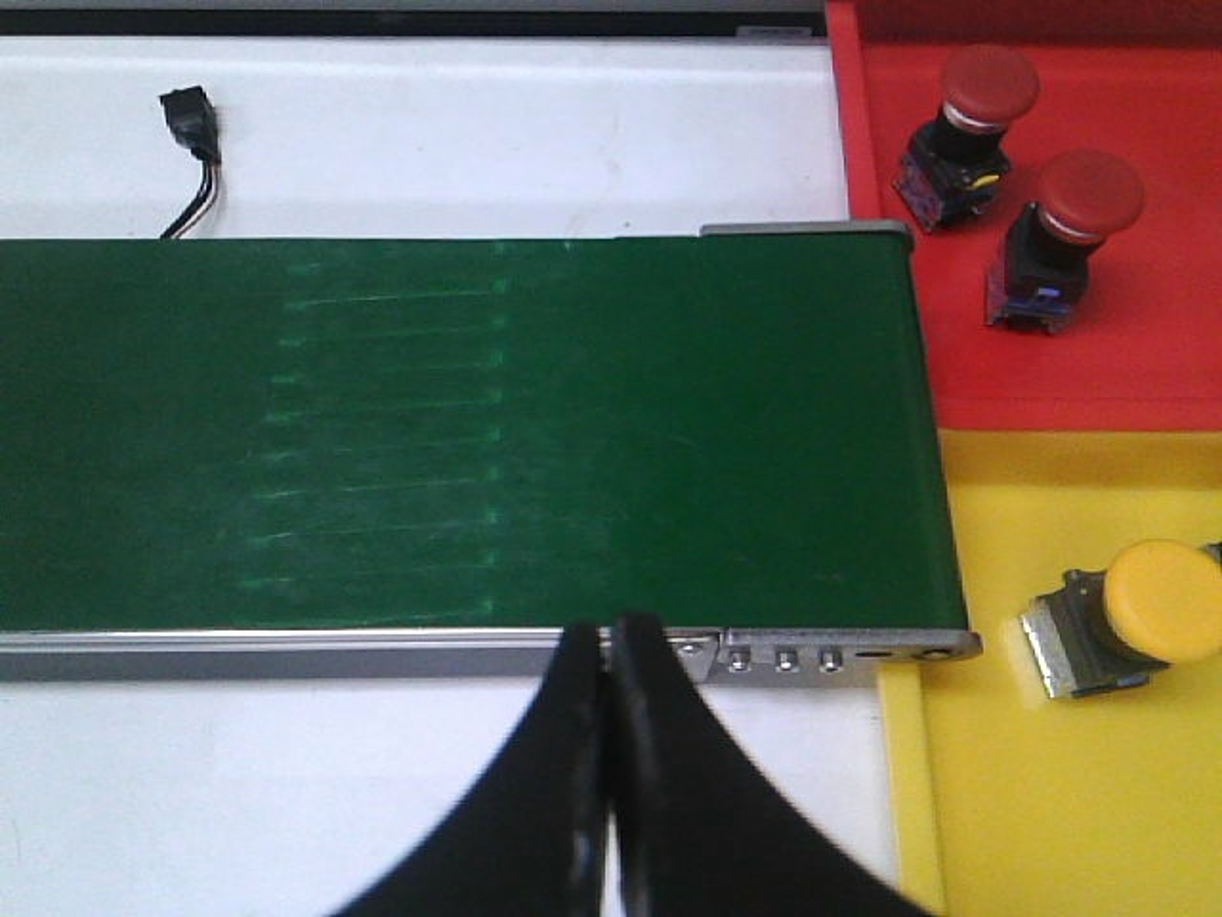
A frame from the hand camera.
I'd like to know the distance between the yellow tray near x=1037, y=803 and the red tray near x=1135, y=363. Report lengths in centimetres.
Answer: 19 cm
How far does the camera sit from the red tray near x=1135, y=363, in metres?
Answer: 0.40 m
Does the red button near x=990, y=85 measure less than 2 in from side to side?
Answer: Yes
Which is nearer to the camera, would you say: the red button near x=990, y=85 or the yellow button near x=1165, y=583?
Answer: The yellow button
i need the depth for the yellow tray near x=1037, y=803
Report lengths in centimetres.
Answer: 33 cm
